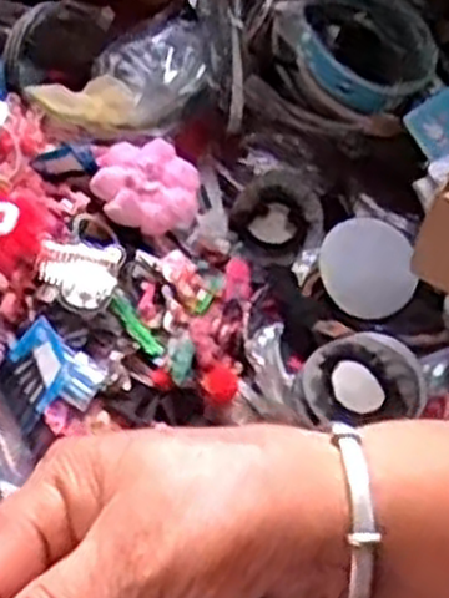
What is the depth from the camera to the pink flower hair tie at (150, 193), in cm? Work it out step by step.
Opposite edges: (88, 185), (200, 185)
True size across the view ≈ 10.4 cm
Apparent size = 200 - 88 = 112 px
Focal length ≈ 980 px
Depth = focal length * true size / apparent size = 980 * 10.4 / 112 = 91.0 cm
